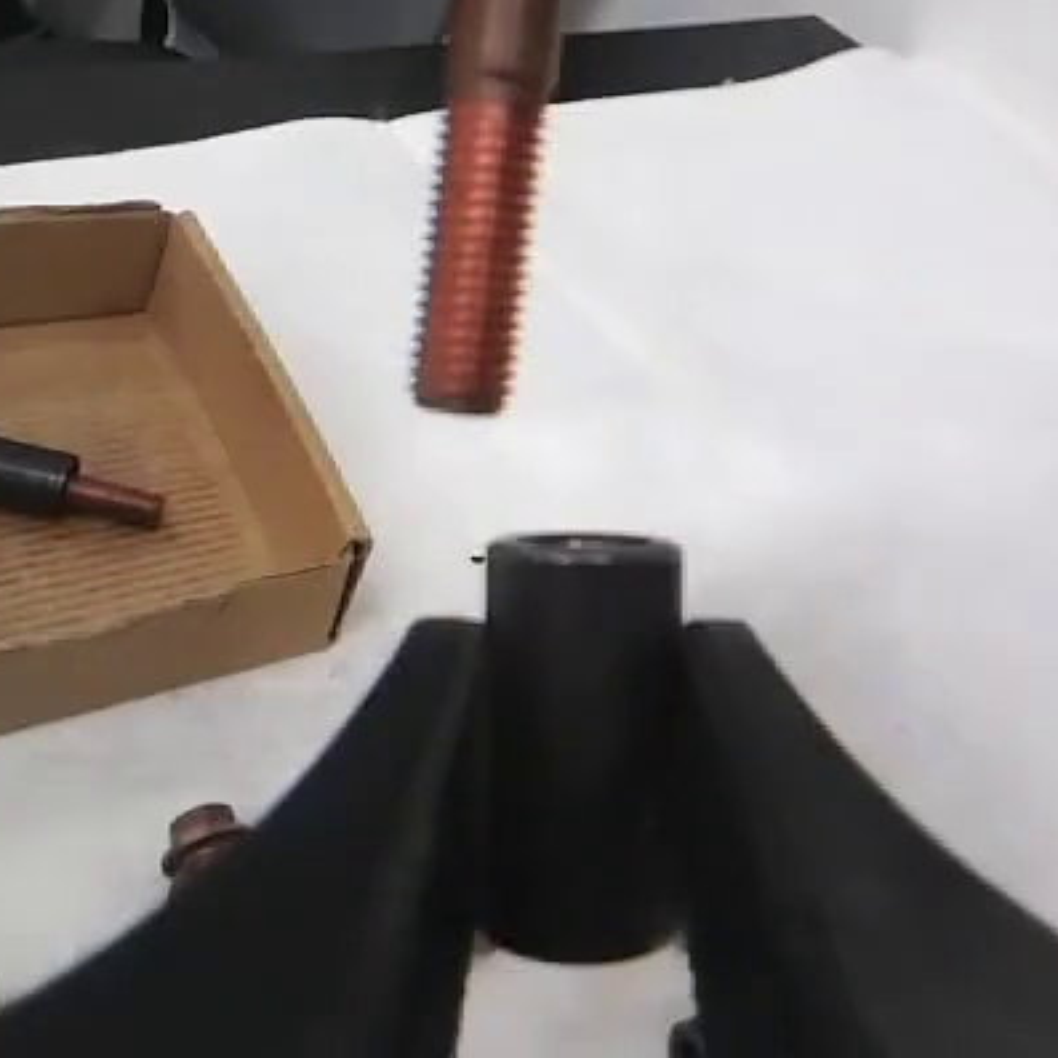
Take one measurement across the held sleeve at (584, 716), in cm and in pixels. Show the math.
Actual size ≈ 3.5 cm
Edge pixels: (584, 534), (584, 963)
Size in pixels = 963 − 534 = 429 px
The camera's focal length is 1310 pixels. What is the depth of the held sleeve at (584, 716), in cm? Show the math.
Distance = focal length × actual size / size in pixels = 1310 × 3.5 / 429 = 10.7 cm
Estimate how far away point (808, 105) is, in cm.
72.6
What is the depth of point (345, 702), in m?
0.343
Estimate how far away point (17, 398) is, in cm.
39.6
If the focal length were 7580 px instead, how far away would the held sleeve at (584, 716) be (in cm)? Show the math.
Distance = focal length × actual size / size in pixels = 7580 × 3.5 / 429 = 61.8 cm
